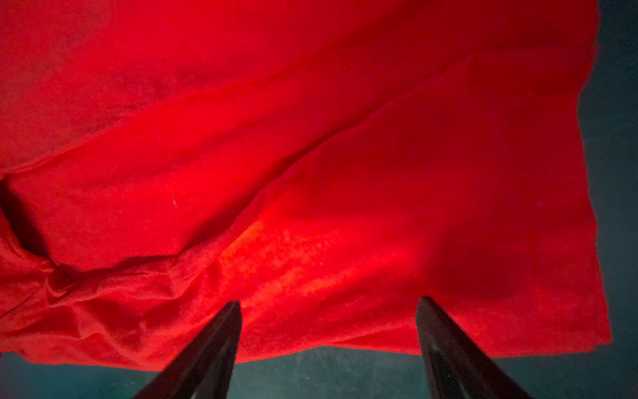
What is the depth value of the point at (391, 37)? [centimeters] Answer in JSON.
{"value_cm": 9}
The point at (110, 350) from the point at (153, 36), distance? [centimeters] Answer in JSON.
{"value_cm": 24}
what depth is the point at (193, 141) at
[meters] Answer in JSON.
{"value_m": 0.12}
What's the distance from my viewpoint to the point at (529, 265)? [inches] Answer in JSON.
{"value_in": 4}
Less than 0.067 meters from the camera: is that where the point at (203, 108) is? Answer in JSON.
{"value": false}
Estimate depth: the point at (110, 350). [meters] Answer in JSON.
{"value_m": 0.19}
